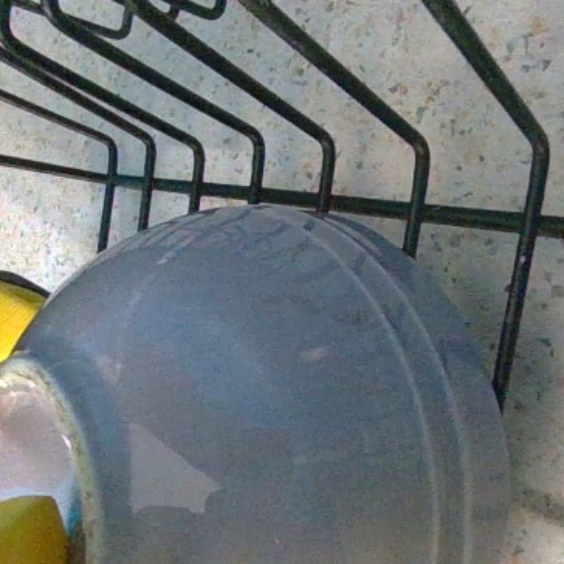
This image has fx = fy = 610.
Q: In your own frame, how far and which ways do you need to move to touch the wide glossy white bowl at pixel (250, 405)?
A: 0.012 m to the left, 0.021 m up and 0.003 m forward, gripper frame.
